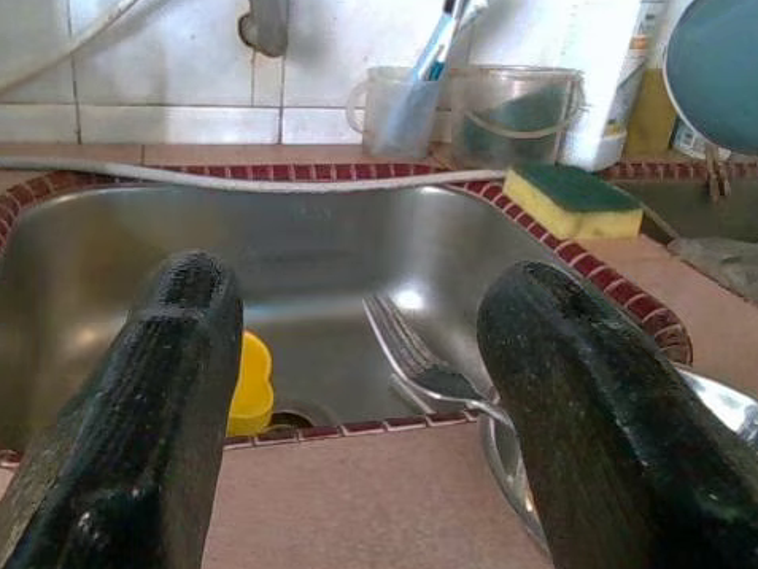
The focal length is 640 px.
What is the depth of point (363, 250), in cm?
62.0
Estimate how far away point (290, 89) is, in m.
0.63
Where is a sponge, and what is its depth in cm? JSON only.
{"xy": [574, 202], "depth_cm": 49.2}
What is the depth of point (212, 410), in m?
0.08
